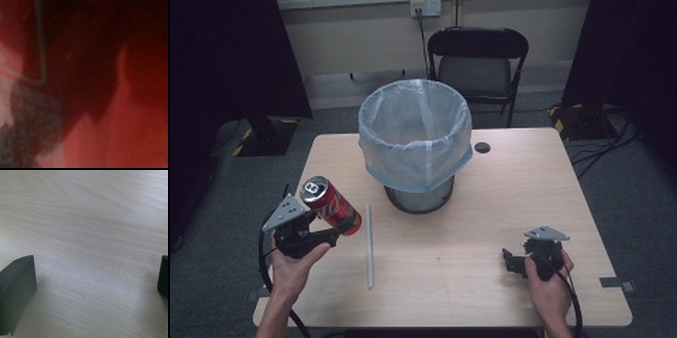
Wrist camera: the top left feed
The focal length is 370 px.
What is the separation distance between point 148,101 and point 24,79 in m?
0.016

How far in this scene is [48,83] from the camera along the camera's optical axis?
46mm

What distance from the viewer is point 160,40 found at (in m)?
0.039

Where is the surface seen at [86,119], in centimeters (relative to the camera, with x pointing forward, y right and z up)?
(4.7, 0.0, -0.5)

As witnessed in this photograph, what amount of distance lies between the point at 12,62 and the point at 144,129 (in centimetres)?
1.8

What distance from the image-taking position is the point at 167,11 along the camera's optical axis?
0.122 feet

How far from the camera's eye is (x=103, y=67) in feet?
0.138

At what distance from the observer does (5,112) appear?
54 mm

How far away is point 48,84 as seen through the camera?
0.151ft

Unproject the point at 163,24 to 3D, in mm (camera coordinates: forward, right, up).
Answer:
(38, 8, 6)

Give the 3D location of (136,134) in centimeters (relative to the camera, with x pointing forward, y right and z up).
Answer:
(4.8, 0.7, -0.7)

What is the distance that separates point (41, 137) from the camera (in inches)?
2.08

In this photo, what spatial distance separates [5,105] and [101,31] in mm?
20

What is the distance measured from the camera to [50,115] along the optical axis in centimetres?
4.9

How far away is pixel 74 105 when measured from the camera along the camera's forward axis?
46 mm
